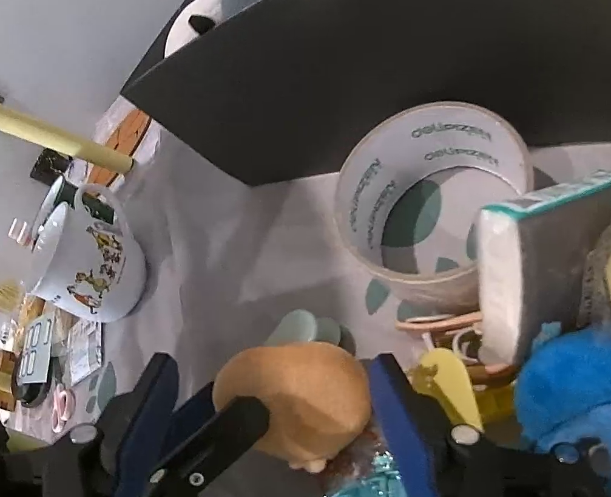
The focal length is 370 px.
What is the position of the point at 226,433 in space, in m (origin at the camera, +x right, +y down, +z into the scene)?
(-0.028, 0.068, 0.123)

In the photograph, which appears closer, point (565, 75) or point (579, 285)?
point (579, 285)

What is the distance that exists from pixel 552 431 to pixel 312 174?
192mm

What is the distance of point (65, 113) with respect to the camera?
2.238 ft

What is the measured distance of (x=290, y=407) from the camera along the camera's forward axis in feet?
0.426

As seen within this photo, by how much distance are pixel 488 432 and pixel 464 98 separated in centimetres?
13.2

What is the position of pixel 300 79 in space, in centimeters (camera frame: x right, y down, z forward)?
(-0.1, -7.4, 15.2)

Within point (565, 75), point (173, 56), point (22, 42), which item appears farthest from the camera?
point (22, 42)

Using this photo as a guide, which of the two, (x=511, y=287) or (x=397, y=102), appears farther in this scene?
(x=397, y=102)

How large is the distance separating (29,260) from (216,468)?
72.4cm

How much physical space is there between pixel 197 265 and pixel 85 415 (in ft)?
0.618

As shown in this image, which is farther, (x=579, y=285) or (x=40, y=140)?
(x=40, y=140)

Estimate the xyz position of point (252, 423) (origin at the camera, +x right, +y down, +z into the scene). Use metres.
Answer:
(-0.019, 0.066, 0.128)

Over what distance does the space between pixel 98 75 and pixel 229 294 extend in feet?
2.715

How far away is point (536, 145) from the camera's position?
0.149 m

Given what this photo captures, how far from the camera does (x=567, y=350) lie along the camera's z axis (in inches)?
3.12

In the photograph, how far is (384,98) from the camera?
152 mm

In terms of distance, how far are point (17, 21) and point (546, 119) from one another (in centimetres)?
98.7

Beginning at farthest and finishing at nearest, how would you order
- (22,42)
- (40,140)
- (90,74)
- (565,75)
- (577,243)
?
(90,74)
(22,42)
(40,140)
(565,75)
(577,243)

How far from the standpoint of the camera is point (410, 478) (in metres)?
0.074

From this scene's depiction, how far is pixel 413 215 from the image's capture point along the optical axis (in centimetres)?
17.8

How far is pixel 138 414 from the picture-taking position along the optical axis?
0.262ft

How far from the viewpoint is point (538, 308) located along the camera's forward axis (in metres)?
0.084
